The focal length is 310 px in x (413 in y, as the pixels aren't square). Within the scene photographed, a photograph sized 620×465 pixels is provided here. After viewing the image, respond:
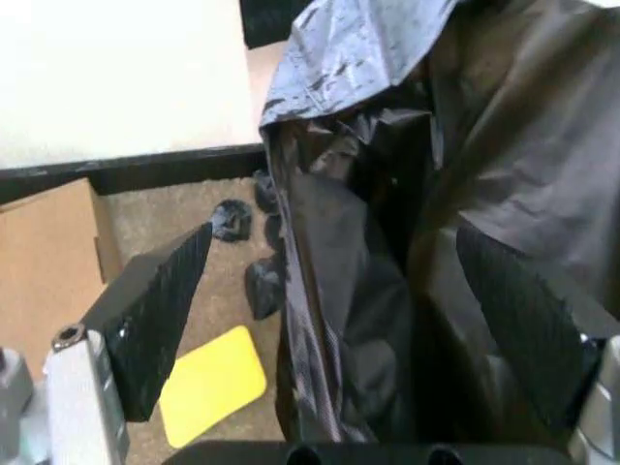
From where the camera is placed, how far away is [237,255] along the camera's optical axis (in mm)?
446

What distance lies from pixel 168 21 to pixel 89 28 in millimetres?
69

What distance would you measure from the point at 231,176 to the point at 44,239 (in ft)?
0.77

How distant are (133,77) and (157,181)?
0.14 m

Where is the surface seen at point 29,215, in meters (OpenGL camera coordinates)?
(-0.320, 0.016, -0.354)

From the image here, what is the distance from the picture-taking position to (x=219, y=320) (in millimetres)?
409

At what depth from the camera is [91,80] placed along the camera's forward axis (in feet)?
1.06

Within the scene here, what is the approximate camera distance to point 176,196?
0.47m

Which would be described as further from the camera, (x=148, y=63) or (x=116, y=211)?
(x=116, y=211)

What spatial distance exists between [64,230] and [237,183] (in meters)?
0.22

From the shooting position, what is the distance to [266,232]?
1.521 feet

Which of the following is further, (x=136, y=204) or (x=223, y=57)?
(x=136, y=204)

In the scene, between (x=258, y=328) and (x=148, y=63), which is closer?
(x=148, y=63)

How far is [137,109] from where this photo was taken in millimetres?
365

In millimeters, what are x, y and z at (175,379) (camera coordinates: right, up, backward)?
(-151, -124, -353)

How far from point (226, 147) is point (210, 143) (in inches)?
0.86

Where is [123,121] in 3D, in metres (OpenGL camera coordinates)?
(-0.223, 0.101, -0.373)

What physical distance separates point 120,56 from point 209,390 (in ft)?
0.92

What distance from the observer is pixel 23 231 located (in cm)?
34.6

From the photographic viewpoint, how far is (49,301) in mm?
325

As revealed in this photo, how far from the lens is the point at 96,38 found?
0.962 ft
